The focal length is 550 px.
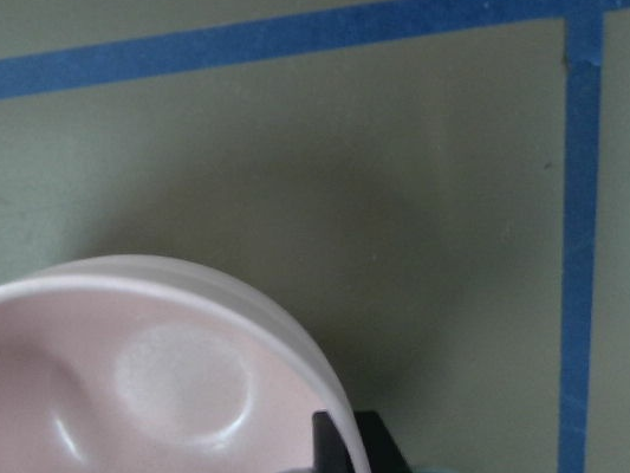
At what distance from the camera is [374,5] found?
146 mm

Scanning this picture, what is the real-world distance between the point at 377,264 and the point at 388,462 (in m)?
0.061

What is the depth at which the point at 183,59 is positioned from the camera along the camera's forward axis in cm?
14.8

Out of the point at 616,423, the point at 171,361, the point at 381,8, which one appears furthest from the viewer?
the point at 616,423

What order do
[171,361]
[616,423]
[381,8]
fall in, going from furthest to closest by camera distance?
[616,423]
[171,361]
[381,8]

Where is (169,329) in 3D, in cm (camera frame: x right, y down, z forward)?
(-4.3, 2.8, 16.2)

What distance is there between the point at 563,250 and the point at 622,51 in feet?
0.190

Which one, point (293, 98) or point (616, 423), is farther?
point (616, 423)

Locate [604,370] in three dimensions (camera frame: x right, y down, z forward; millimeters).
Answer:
(96, 45, 182)

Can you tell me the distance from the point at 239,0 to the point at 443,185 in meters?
0.076

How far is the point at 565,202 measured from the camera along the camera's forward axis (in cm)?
16.4

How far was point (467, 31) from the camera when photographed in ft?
0.487

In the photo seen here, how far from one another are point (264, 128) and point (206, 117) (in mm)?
16

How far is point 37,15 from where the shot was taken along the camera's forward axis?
14.3 centimetres

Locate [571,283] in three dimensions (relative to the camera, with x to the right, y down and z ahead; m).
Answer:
(0.080, 0.015, 0.172)

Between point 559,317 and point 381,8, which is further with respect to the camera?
point 559,317

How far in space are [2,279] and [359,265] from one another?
109mm

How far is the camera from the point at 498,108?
15.5 cm

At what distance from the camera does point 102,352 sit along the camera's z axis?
6.37 inches

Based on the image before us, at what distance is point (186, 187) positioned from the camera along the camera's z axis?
0.159 metres

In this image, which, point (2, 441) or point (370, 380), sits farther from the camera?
point (370, 380)

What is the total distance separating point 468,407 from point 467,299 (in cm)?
4.0

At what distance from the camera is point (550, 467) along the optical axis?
0.636ft
